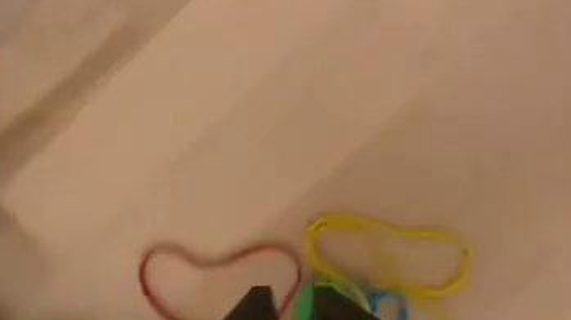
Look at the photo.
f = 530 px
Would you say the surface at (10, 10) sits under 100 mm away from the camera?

No

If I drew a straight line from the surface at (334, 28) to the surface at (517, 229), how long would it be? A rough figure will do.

117 mm

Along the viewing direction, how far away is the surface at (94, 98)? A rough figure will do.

234 mm

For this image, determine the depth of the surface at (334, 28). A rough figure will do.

232 mm

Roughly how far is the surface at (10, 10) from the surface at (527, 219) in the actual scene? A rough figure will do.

244 mm

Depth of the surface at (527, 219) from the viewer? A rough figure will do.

239 mm

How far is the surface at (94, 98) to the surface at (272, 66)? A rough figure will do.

81 mm

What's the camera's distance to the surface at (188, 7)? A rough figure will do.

231 mm

